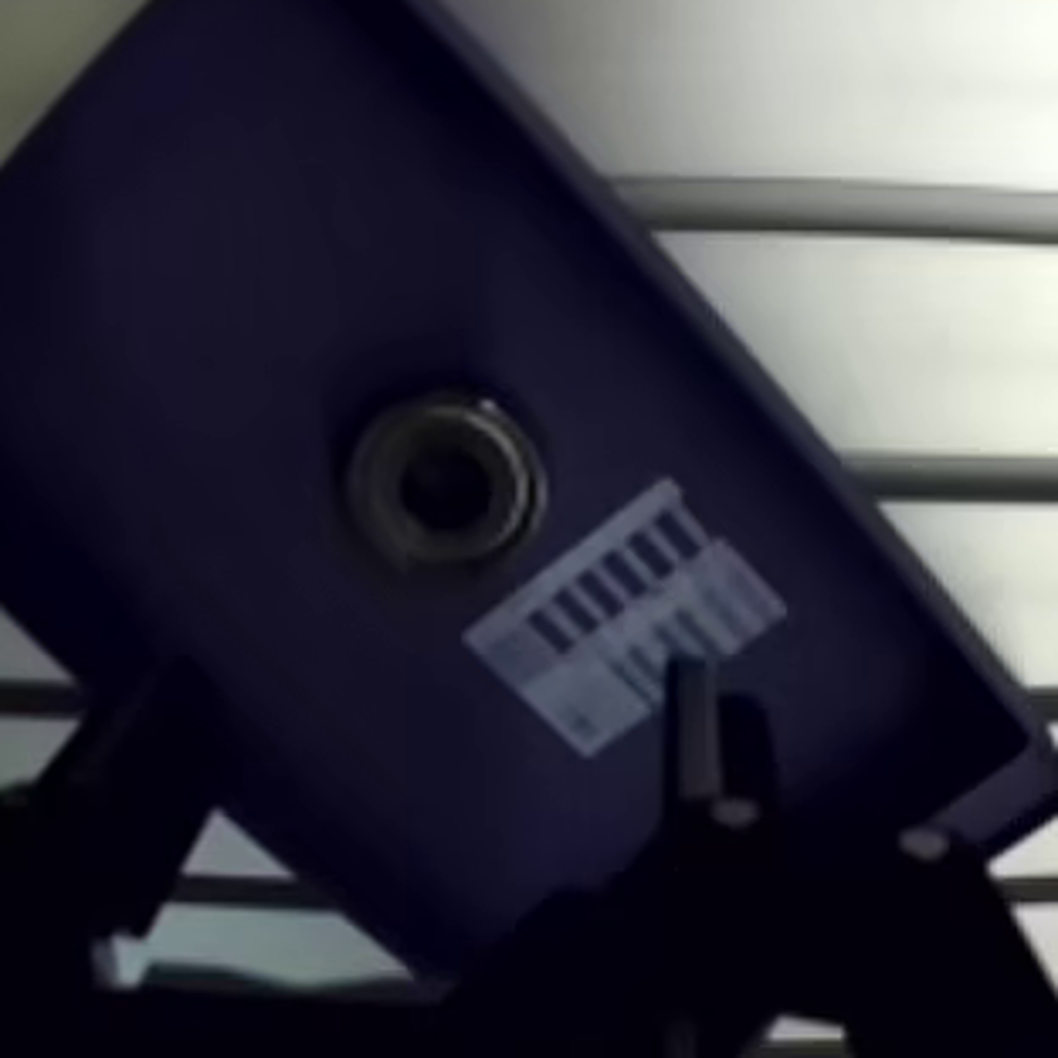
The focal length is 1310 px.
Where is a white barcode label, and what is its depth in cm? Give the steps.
Location: (649, 595)
Opposite edges: (525, 701), (728, 543)
Apparent size = sqrt((728 - 525)**2 + (701 - 543)**2) = 257 px
Real size ~ 5.0 cm
Distance = focal length * real size / apparent size = 1310 * 5.0 / 257 = 25.5 cm
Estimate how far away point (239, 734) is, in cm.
24.8
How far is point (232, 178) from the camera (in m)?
0.207
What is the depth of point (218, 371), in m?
0.221
